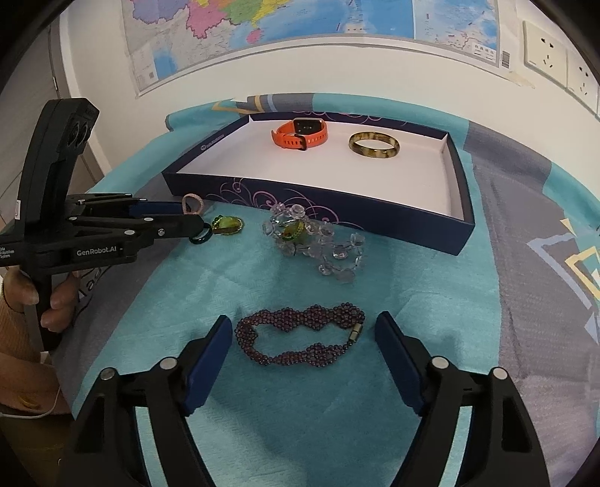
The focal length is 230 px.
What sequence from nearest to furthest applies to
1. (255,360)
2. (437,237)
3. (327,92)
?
1. (255,360)
2. (437,237)
3. (327,92)

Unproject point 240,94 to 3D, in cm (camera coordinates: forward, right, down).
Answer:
(37.5, -12.8, -33.9)

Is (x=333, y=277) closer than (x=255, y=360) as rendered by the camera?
No

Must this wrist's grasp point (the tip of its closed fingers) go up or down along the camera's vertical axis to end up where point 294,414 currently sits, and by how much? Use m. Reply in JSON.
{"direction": "down", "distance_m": 0.039}

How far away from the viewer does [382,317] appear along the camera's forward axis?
0.107m

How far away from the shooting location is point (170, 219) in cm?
14.6

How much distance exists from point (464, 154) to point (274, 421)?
0.339m

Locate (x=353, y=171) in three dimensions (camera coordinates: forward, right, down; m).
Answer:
(0.212, 0.050, -0.087)

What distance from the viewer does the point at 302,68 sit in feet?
0.965

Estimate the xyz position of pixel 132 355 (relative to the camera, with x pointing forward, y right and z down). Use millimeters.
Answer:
(115, -116, 67)

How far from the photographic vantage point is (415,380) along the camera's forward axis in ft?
0.214

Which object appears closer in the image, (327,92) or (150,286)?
(150,286)

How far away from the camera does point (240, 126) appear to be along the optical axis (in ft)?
0.990

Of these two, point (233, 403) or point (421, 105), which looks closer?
point (233, 403)

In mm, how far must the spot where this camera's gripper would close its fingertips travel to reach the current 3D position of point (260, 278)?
41

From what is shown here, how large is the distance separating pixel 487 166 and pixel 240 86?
0.457 metres

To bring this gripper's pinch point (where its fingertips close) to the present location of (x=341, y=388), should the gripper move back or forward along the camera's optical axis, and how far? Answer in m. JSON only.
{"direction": "back", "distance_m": 0.030}

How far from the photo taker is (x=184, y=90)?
408 mm

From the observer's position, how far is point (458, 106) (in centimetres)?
22.8

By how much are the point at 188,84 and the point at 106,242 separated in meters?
0.543

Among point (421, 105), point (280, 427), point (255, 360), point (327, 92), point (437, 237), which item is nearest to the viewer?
point (280, 427)

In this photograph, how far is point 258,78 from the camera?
0.335m

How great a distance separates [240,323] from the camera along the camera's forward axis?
0.419 ft

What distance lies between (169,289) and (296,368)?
0.354 ft

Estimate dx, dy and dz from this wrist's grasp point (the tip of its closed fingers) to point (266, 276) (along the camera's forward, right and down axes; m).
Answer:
(0.018, -0.024, -0.025)

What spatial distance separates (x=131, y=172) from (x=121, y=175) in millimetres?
32

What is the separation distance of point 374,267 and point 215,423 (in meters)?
0.132
